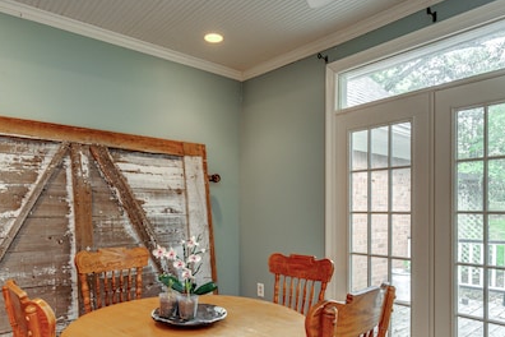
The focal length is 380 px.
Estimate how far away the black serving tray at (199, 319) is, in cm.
178.1
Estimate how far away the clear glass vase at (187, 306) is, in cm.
176.7
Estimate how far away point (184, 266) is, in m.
1.777
